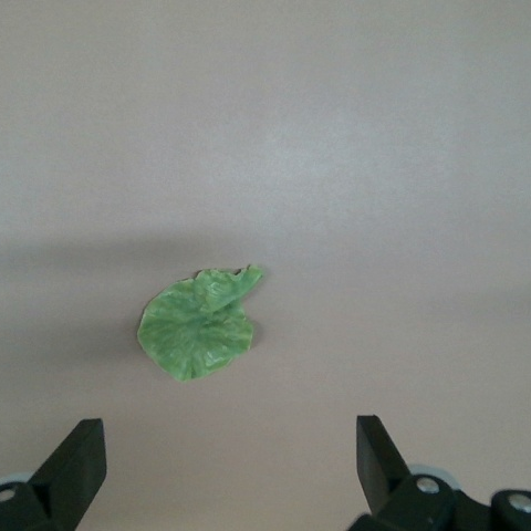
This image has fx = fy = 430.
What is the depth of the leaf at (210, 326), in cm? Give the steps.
True span ≈ 9.8 cm
Edge pixels: (187, 280), (228, 362)
Span in pixels = √((228 - 187)² + (362 - 280)²) = 92 px
Depth = focal length × true span / span in pixels = 430 × 9.8 / 92 = 45.8 cm
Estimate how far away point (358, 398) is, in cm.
47.2
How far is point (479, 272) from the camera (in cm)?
46.2
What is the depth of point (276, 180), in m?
0.43
